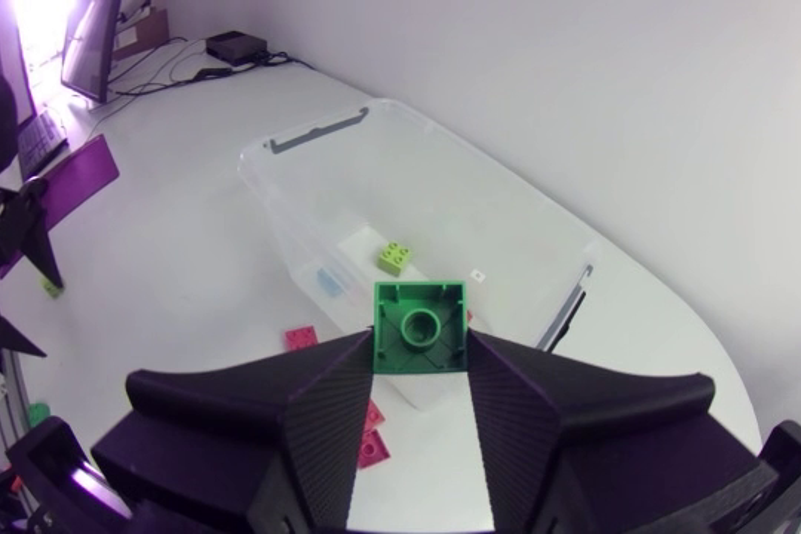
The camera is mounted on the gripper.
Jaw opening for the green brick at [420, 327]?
3.0 cm.
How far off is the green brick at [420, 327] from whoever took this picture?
11.0 cm.
